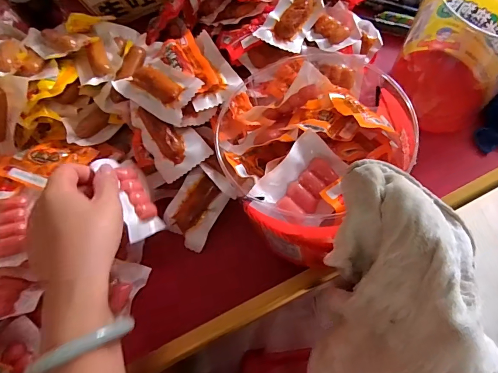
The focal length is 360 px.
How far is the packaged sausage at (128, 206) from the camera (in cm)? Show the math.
Opposite edges: (106, 158), (148, 237)
Actual size ~ 9.6 cm
Size in pixels = sqrt((148 - 106)**2 + (237 - 158)**2) = 89 px
Distance = focal length * actual size / size in pixels = 360 * 9.6 / 89 = 38.8 cm
